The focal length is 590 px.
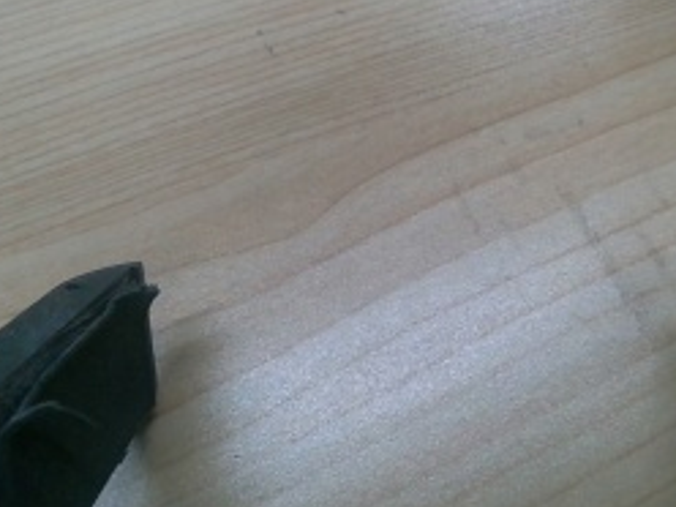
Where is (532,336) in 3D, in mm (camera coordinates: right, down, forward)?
(34, 15, 102)

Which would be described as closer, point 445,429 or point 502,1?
point 445,429

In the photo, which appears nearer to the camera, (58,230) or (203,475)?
(203,475)

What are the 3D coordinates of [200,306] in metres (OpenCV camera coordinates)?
(-0.025, 0.010, 0.110)

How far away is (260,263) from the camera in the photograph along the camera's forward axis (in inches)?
4.44

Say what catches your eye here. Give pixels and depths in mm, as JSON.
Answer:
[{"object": "bare desk", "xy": [355, 129], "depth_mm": 123}]

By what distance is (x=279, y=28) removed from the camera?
13.6 cm

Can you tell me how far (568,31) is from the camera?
0.129 metres

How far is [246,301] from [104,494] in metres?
0.039

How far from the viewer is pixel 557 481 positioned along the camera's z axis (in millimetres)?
93

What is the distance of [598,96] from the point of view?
12.1 centimetres

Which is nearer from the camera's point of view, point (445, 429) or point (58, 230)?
point (445, 429)

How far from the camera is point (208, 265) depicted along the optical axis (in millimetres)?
113

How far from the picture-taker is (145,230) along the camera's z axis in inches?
4.63

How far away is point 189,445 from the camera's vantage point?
0.100m

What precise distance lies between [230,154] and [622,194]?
0.258 ft

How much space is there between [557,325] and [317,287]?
4.3 cm
